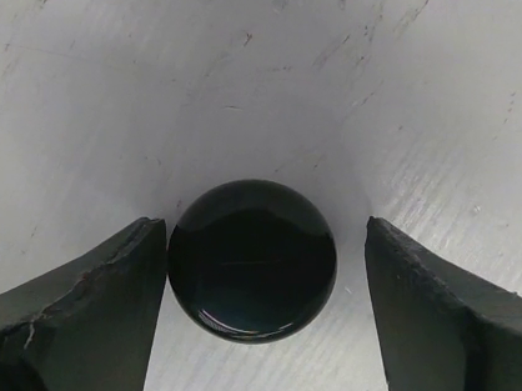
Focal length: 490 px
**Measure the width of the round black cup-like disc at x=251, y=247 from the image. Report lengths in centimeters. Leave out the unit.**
4.7

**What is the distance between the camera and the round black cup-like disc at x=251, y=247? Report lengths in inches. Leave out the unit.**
5.3

